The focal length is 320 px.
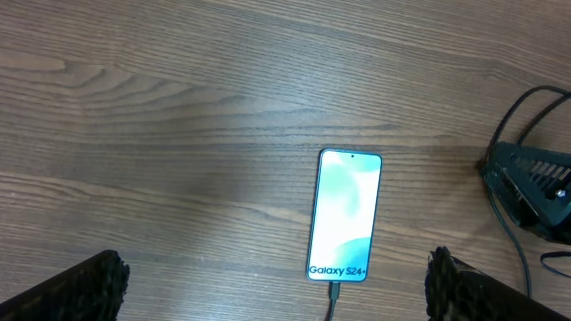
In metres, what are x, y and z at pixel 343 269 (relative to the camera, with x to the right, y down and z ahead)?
(0.069, 0.131, 0.388)

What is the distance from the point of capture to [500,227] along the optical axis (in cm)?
42.7

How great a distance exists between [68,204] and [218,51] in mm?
231

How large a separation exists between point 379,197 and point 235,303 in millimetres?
215

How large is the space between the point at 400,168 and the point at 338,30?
0.181 m

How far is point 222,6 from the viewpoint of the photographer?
1.119 feet

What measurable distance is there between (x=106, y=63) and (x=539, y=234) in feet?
1.631

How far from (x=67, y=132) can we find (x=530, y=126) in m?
0.553

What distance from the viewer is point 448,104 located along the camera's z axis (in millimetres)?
395

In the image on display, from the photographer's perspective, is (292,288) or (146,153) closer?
(146,153)

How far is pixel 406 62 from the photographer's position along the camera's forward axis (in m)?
0.381

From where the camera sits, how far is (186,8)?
33.5cm

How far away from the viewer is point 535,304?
6.6cm

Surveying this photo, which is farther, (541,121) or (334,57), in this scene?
(541,121)

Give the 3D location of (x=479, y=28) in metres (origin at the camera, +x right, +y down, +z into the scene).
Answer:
(0.239, -0.163, 0.391)

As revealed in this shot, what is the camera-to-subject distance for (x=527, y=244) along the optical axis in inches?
17.21

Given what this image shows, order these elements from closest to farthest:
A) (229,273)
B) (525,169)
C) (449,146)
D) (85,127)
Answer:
(525,169)
(85,127)
(229,273)
(449,146)

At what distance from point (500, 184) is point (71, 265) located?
0.505 m

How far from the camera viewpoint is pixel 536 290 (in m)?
0.449

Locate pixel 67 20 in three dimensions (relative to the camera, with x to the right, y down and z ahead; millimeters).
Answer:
(-223, -144, 319)

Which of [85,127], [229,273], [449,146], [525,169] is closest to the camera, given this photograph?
[525,169]

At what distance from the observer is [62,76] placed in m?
0.324
